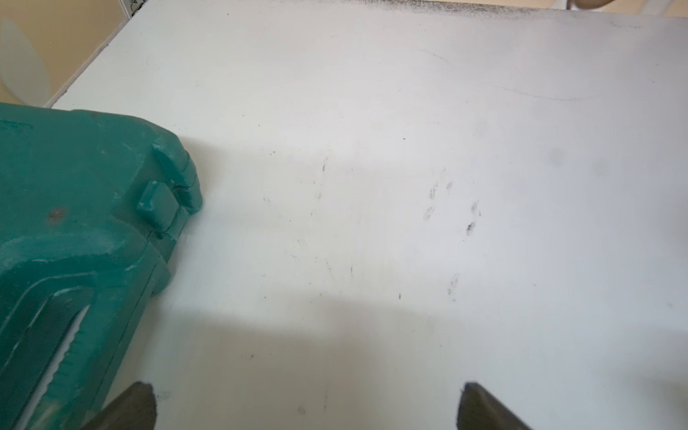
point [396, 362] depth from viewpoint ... 5.7 inches
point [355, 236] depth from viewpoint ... 7.1 inches
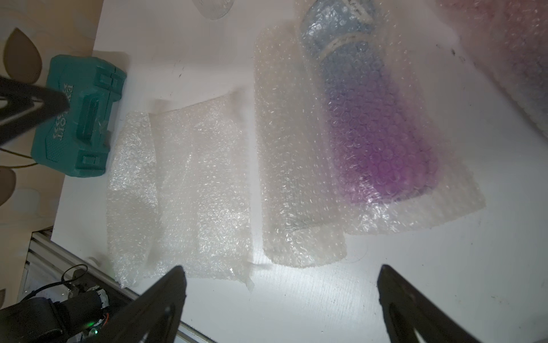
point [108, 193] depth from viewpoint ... 16.6 inches
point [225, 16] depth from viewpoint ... 14.7 inches
